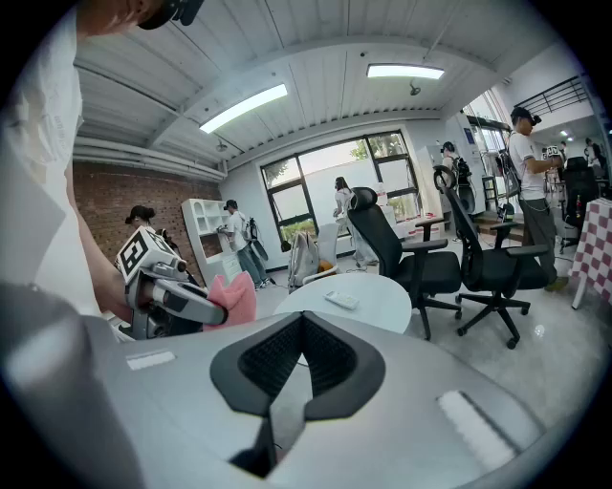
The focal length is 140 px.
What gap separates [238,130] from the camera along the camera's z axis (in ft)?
7.245

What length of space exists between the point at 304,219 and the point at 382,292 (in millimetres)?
3223

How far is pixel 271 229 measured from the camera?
11.450 feet

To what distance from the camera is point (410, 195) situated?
3.032m

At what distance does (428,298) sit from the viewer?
0.786 m

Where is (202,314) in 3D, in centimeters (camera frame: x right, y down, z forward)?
(-12.2, 8.8, 14.2)

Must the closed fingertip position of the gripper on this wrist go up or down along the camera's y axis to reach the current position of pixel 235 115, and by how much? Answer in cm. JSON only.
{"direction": "up", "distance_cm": 169.9}

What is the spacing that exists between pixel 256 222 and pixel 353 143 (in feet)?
10.260

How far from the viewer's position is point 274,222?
3.490 metres

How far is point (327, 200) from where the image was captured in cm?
341.3

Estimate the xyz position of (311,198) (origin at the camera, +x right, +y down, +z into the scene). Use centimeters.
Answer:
(17.8, -108.5, 345.8)

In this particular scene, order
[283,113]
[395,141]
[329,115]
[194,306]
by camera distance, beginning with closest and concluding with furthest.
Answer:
[194,306], [283,113], [329,115], [395,141]

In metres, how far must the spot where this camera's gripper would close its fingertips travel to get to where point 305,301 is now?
0.504

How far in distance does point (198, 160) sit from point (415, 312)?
165.35 inches

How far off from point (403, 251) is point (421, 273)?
171 mm

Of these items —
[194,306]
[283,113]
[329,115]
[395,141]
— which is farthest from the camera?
[395,141]

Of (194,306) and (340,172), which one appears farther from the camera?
(340,172)

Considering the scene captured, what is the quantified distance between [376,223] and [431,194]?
2830mm

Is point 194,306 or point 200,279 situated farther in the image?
point 200,279

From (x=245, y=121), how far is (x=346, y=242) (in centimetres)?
318.2

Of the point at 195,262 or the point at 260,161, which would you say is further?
the point at 260,161

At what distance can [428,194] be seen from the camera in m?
2.590

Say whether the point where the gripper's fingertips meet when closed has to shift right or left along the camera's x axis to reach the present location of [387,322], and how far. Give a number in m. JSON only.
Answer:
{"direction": "right", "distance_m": 0.231}

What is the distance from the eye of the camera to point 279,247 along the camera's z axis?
3.540 m

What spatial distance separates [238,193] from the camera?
134.00 inches

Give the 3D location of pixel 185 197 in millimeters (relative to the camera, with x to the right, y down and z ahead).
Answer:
(-2309, -874, 2266)

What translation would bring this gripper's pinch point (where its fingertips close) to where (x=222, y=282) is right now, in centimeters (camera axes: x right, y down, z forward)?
(-10.1, 0.0, 6.5)
